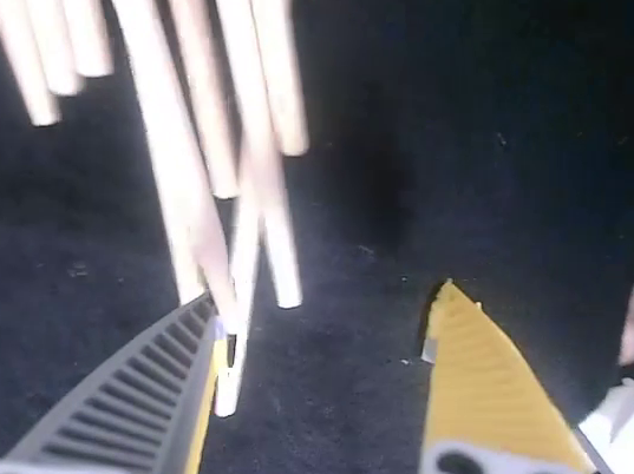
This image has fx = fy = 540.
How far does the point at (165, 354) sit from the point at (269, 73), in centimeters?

6.2 centimeters

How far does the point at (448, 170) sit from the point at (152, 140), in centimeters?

7.2 centimeters

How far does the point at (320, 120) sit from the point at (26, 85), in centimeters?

6.3 centimeters

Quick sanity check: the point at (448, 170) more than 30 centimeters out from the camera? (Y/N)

N

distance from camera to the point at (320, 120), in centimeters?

12.4 centimeters

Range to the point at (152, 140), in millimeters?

118 millimeters

